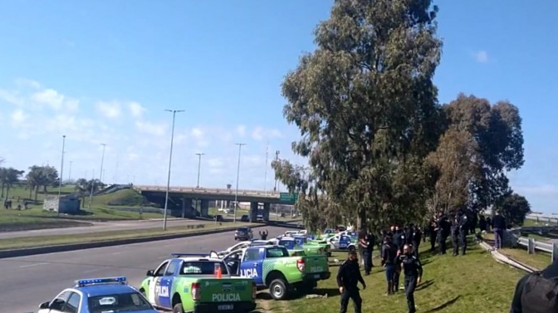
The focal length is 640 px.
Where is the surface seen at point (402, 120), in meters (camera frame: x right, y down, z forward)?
(5.60, -1.62, 29.16)

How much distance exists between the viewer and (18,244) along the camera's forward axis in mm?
36792

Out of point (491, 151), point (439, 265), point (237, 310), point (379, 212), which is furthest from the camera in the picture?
point (491, 151)

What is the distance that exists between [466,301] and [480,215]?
81.5 ft

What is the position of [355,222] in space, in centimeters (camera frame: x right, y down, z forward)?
(364, 311, 3041)

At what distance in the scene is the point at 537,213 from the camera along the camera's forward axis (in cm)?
7066

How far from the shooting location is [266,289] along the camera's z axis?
2107 centimetres

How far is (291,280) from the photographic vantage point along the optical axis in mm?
19589

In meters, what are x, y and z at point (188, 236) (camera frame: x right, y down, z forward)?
(-8.32, 7.36, 59.38)

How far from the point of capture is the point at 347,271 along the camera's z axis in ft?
43.5

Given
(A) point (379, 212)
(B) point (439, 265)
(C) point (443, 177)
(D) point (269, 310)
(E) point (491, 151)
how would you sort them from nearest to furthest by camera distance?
1. (D) point (269, 310)
2. (B) point (439, 265)
3. (A) point (379, 212)
4. (C) point (443, 177)
5. (E) point (491, 151)

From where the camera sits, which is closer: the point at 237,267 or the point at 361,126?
the point at 237,267

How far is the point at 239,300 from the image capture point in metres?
14.6

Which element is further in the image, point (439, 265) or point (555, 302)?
point (439, 265)

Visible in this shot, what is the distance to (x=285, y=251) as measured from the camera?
21424 millimetres

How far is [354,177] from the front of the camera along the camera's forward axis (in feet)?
96.3

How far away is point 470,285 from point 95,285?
28.7ft

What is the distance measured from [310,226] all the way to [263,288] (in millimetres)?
11561

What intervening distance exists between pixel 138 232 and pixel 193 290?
4617 cm

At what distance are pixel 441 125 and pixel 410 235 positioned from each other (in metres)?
8.99

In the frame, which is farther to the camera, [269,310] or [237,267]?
[237,267]

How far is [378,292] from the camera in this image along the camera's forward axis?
18.7 meters

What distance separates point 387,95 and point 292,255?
10054mm
